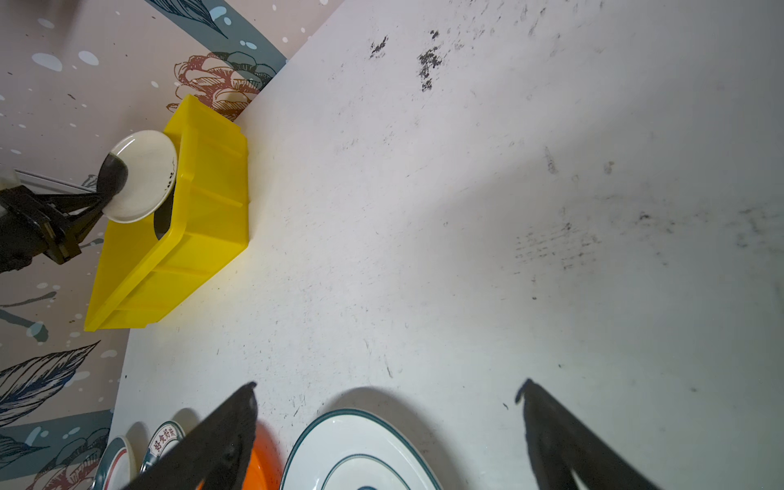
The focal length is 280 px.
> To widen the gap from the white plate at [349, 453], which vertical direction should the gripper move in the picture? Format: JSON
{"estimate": "up"}
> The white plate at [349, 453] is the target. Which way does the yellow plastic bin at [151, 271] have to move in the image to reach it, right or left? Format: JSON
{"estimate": "right"}
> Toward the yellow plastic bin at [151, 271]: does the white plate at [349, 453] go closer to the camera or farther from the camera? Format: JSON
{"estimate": "farther"}
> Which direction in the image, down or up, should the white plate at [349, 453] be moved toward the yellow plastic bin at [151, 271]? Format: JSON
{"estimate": "up"}
